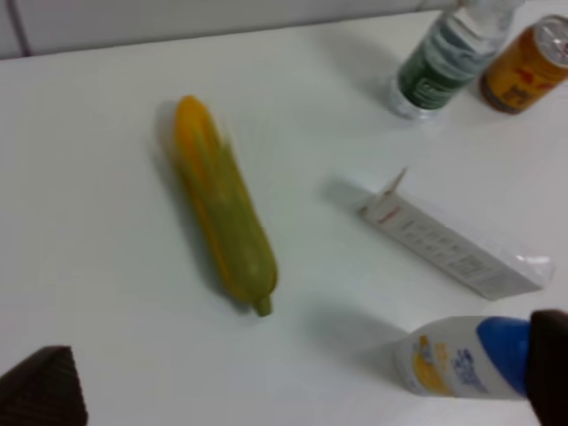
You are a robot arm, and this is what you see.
[request] How wide is the corn at column 222, row 209, so I know how far to open the claw? A rough figure will do.
[reply] 4 centimetres
[request] Now find how far the corn at column 222, row 209 is from the box at column 453, row 252. A rough figure will do.
[reply] 19 centimetres
[request] How long is the corn at column 222, row 209 physically? A rough figure will do.
[reply] 18 centimetres
